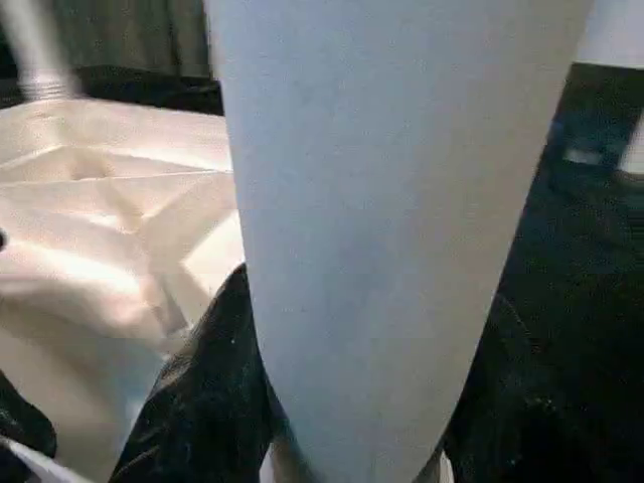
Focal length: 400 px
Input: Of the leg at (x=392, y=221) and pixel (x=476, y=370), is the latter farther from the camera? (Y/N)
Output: Y.
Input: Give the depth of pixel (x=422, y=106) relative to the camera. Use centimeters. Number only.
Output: 4.3
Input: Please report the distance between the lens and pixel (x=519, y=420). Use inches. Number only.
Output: 2.3
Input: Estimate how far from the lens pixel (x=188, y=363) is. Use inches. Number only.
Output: 2.5
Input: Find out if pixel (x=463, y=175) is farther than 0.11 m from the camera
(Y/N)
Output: N.
